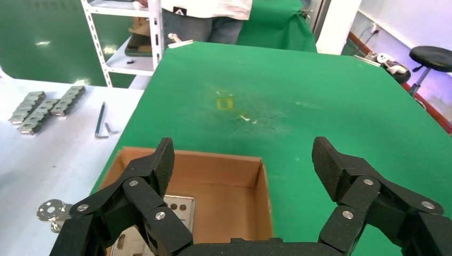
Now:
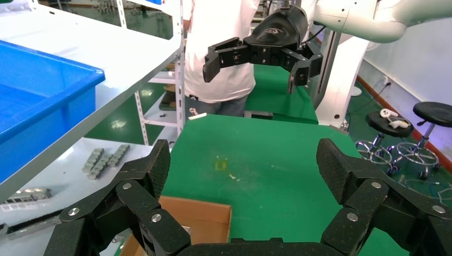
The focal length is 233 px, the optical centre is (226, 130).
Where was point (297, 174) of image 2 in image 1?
[333, 112]
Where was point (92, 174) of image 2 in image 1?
[26, 126]
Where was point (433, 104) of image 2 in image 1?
[429, 48]
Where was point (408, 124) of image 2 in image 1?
[405, 69]
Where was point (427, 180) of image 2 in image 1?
hidden
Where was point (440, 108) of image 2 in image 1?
[437, 51]
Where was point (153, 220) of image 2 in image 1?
on the gripper
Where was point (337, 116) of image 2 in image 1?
hidden
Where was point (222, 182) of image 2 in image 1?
[232, 126]
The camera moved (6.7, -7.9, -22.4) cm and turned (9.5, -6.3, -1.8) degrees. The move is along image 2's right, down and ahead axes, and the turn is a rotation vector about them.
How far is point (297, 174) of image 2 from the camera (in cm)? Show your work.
Match in image 1: (333, 112)
Lens distortion: small
With the camera's turn undone = (333, 112) rotated by (-9.5, 6.3, 1.8) degrees = (366, 155)
Disparity in x = 366 - 297 = 69 px
Pixels from centre = 366 - 226 = 140 px
Depth = (focal length * move right - pixels from centre * move ahead) / disparity = (233 * 6.7 - 140 * (-22.4)) / 69 = (1561.1 - (-3136)) / 69 = 4697.1 / 69 = 68.1 cm
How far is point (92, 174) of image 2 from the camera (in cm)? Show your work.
Match in image 1: (26, 126)
Lens distortion: small
With the camera's turn undone = (26, 126) rotated by (-9.5, 6.3, 1.8) degrees = (65, 158)
Disparity in x = 65 - 92 = -27 px
Pixels from centre = 65 - 226 = -161 px
Depth = (focal length * move right - pixels from centre * move ahead) / disparity = (233 * 6.7 - (-161) * (-22.4)) / (-27) = (1561.1 - 3606.4) / (-27) = -2045.3 / (-27) = 75.8 cm
